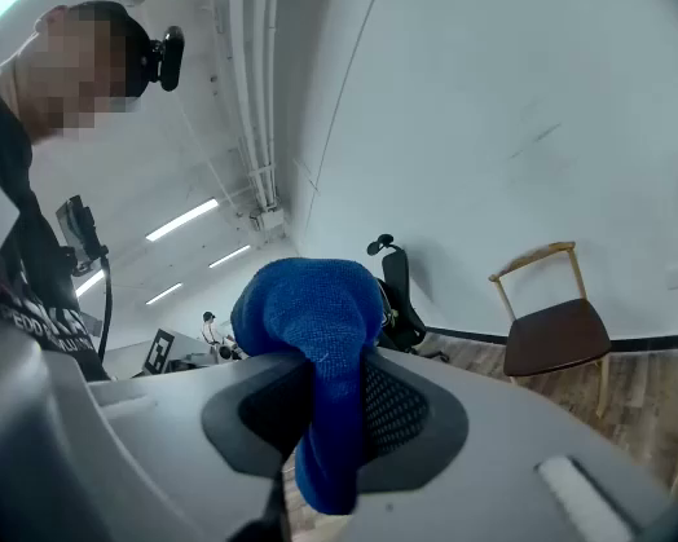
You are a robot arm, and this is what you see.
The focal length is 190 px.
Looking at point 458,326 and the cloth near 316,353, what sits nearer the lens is the cloth near 316,353.
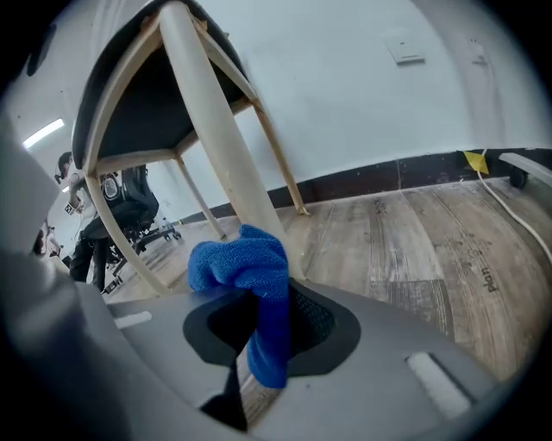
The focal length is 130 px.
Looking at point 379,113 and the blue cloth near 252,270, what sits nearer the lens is the blue cloth near 252,270.
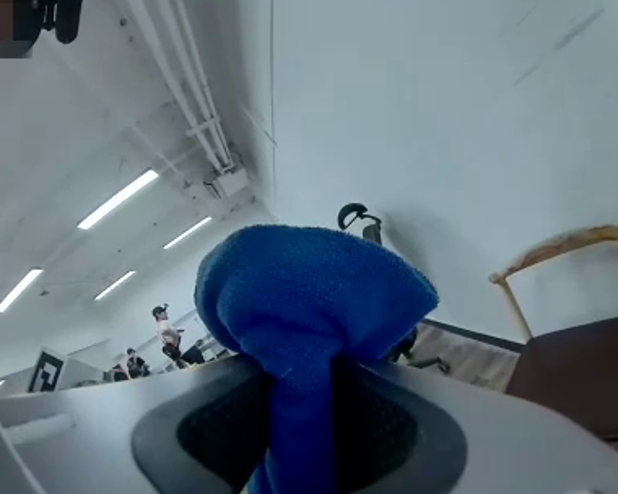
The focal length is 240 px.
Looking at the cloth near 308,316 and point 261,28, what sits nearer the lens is the cloth near 308,316.
